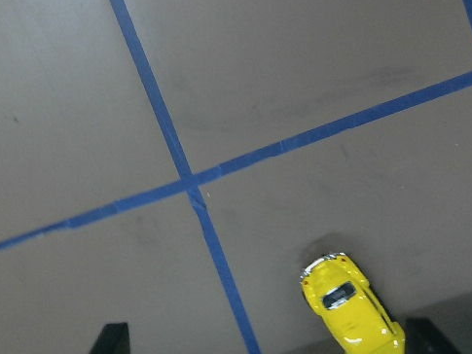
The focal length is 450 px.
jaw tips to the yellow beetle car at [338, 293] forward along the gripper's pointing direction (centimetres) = 16.6
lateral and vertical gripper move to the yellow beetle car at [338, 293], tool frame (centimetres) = 6.6 to the right / 5.0 down
